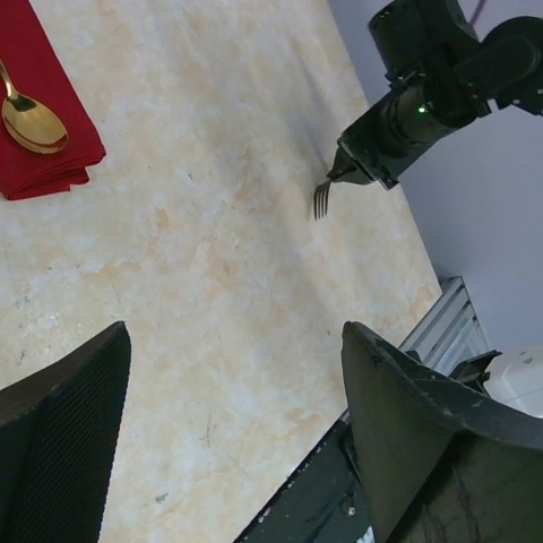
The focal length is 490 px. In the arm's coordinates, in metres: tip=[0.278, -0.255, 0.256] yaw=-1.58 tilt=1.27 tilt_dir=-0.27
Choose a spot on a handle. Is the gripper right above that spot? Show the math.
Handle: pixel (3, 72)
Where the gripper would land: (6, 384)
Gap right in the picture ≈ -0.039 m
Gap up in the picture ≈ 0.216 m
Picture right, in the arm's axes = (cos(yaw), sin(yaw)) = (cos(-1.58), sin(-1.58)) = (-0.009, -1.000)
Picture up, in the arm's axes = (-sin(yaw), cos(yaw)) = (1.000, -0.009)
Move = gap right × picture right + gap up × picture up = -0.039 × (-0.009, -1.000) + 0.216 × (1.000, -0.009) = (0.216, 0.037) m
Goal = tip + move = (0.278, -0.255) + (0.216, 0.037) = (0.494, -0.218) m
Distance to move = √(0.216² + 0.037²) = 0.219 m
Lined up (within 0.02 m)? 0.219 ≥ 0.02, so no
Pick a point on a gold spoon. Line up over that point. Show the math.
Gold spoon: pixel (29, 119)
Where the gripper would land: (6, 384)
Gap right in the picture ≈ -0.019 m (measured in the arm's xy plane; from this camera angle, the point appears right of the landing spot)
Gap up in the picture ≈ 0.181 m
Picture right, in the arm's axes = (cos(yaw), sin(yaw)) = (cos(-1.58), sin(-1.58)) = (-0.009, -1.000)
Picture up, in the arm's axes = (-sin(yaw), cos(yaw)) = (1.000, -0.009)
Move = gap right × picture right + gap up × picture up = -0.019 × (-0.009, -1.000) + 0.181 × (1.000, -0.009) = (0.181, 0.017) m
Goal = tip + move = (0.278, -0.255) + (0.181, 0.017) = (0.459, -0.238) m
Distance to move = √(0.181² + 0.017²) = 0.182 m
Lined up to begin with (within 0.02 m)? 0.182 ≥ 0.02, so no
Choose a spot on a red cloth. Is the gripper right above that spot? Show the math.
Red cloth: pixel (29, 174)
Where the gripper would land: (6, 384)
Gap right in the picture ≈ -0.010 m (measured in the arm's xy plane; from this camera angle, the point appears right of the landing spot)
Gap up in the picture ≈ 0.143 m
Picture right, in the arm's axes = (cos(yaw), sin(yaw)) = (cos(-1.58), sin(-1.58)) = (-0.009, -1.000)
Picture up, in the arm's axes = (-sin(yaw), cos(yaw)) = (1.000, -0.009)
Move = gap right × picture right + gap up × picture up = -0.010 × (-0.009, -1.000) + 0.143 × (1.000, -0.009) = (0.143, 0.009) m
Goal = tip + move = (0.278, -0.255) + (0.143, 0.009) = (0.421, -0.246) m
Distance to move = √(0.143² + 0.009²) = 0.143 m
Lined up (within 0.02 m)? 0.143 ≥ 0.02, so no
